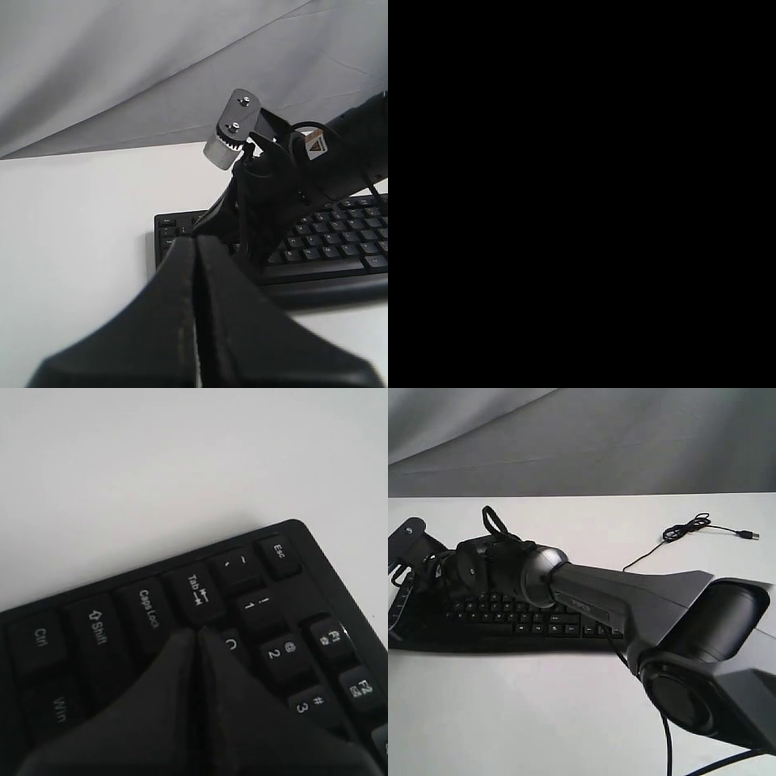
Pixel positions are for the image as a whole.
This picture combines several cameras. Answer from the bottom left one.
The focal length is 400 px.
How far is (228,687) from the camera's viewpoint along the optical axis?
8.1cm

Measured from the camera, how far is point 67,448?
0.638 feet

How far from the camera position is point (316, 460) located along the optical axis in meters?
0.208

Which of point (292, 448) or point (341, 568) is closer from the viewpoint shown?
point (341, 568)

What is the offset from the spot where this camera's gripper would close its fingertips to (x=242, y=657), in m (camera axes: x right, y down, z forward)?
(0.016, -0.003, 0.017)

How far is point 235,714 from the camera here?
2.76 inches

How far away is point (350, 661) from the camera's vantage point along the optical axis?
0.466 ft

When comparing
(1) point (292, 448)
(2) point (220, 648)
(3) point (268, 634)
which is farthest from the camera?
(1) point (292, 448)

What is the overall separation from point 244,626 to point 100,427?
0.428 ft

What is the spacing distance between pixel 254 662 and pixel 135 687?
0.218 ft

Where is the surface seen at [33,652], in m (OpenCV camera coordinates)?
(-0.053, 0.023, 0.133)

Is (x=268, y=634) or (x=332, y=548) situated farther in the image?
(x=332, y=548)

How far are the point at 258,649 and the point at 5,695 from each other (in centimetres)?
8.4

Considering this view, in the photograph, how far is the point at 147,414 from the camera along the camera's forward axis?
0.211 m

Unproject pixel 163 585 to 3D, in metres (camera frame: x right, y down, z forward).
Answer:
(-0.011, 0.001, 0.148)

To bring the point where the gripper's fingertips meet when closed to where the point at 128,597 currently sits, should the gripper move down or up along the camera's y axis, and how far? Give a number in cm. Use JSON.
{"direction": "up", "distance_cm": 2.3}

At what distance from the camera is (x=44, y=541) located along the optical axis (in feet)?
0.558

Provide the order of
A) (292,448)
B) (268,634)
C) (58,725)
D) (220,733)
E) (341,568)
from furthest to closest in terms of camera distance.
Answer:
(292,448) > (341,568) > (268,634) > (58,725) > (220,733)

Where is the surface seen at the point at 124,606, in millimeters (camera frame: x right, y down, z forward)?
(-25, 9, 143)

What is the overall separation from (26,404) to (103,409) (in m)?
0.039

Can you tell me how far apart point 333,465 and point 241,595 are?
0.344 feet

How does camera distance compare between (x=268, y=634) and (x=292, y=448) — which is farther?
(x=292, y=448)

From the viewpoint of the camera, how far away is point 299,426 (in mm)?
219

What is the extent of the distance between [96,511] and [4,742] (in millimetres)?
100

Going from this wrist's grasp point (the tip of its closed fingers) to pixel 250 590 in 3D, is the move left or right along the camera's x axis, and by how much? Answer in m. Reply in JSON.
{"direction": "right", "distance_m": 0.021}

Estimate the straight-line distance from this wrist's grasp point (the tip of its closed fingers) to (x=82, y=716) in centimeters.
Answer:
3.7

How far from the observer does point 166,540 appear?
0.177 m
